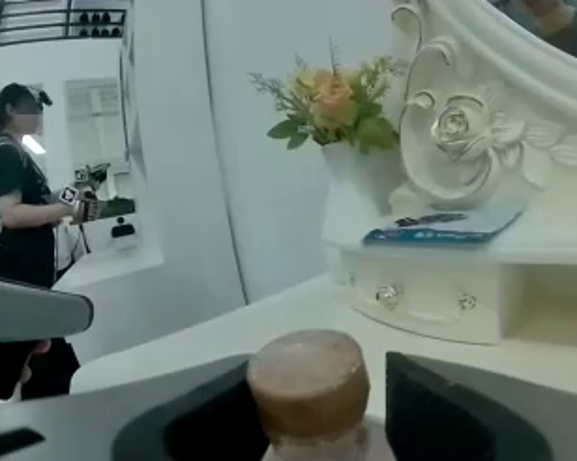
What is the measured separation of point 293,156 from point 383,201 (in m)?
0.275

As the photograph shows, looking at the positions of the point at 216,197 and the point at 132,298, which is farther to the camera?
the point at 216,197

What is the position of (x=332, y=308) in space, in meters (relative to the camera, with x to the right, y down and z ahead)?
(0.052, 0.095, 0.334)

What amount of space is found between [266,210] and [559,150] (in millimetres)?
637

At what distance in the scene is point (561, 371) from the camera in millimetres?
129

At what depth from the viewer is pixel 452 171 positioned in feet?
0.901

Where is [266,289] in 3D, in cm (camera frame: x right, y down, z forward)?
(-6.7, 18.0, 86.1)

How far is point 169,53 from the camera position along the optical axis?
0.835 m

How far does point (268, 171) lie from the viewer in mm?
694

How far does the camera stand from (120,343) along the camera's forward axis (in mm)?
801

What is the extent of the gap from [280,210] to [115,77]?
9.722 feet

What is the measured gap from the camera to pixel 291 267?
0.705m

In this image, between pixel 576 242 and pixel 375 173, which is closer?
pixel 576 242

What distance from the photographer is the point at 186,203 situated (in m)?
0.904

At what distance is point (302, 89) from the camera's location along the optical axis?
1.106ft

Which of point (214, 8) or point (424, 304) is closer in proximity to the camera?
point (424, 304)

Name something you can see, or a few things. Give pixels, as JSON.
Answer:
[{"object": "person", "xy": [21, 212]}]

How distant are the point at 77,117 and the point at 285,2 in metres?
3.403
